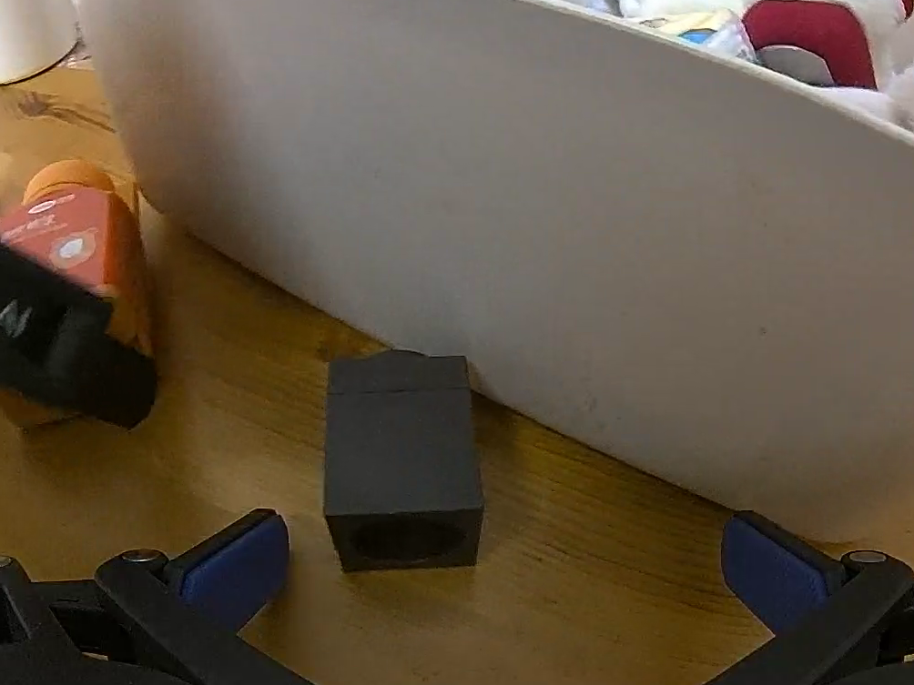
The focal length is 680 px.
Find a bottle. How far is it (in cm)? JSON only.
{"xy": [82, 248], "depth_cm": 15.8}
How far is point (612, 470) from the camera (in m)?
0.180
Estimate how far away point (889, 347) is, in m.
0.103
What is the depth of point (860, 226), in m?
0.088
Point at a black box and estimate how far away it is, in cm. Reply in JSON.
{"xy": [401, 463], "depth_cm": 14.1}
